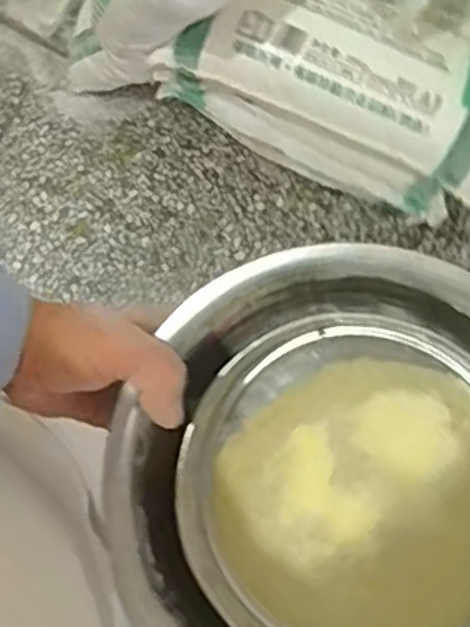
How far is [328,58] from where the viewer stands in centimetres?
97.4

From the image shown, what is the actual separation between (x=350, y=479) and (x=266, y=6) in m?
0.743

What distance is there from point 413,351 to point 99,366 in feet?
0.581

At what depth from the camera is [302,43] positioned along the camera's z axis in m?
0.969

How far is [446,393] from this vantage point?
0.425 meters

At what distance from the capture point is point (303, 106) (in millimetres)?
1011

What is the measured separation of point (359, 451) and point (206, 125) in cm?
102.6

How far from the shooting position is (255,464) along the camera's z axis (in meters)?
0.441

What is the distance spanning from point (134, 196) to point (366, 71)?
0.526 metres

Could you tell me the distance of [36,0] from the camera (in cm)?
130.0

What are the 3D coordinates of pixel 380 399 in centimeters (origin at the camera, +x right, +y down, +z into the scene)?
(7.8, 4.4, 43.0)

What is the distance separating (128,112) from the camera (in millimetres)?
1347

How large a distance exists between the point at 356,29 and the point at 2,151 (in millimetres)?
695

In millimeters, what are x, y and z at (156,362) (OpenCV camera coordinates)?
(-37, 21, 359)

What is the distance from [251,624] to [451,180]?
0.749 m

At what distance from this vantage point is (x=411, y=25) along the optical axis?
957 mm

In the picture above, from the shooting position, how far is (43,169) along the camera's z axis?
134.1 centimetres

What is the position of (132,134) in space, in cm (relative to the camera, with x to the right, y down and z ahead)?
(-18.6, -32.5, 134.7)
